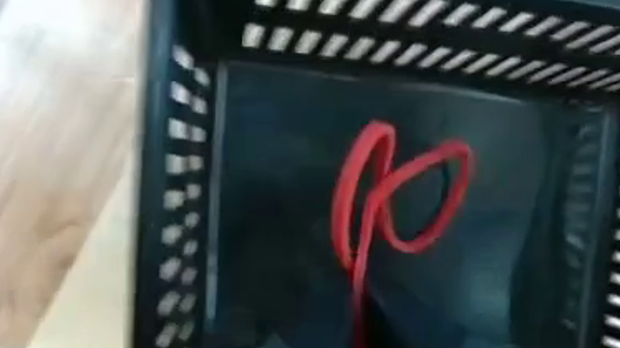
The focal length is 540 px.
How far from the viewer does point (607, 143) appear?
0.564 feet

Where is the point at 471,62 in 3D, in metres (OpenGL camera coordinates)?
(0.043, 0.030, -0.145)

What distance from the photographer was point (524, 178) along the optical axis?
0.17m

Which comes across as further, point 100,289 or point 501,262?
point 501,262

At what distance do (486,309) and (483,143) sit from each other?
0.05 metres

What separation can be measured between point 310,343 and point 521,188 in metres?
0.12

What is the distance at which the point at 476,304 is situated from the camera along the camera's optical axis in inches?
6.54

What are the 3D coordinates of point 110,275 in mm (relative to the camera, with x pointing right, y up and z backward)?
(-54, -28, -144)

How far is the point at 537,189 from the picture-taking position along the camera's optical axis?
0.17 m

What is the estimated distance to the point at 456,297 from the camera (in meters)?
0.17

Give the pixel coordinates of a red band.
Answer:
(395, 201)

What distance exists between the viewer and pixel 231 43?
0.14 metres

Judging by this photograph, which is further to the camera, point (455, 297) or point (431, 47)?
point (455, 297)

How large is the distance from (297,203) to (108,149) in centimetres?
5.3

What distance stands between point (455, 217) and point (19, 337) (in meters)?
0.13

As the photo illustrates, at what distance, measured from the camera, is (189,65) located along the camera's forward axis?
110 mm

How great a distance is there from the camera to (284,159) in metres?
0.15

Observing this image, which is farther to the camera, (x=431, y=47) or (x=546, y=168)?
(x=546, y=168)
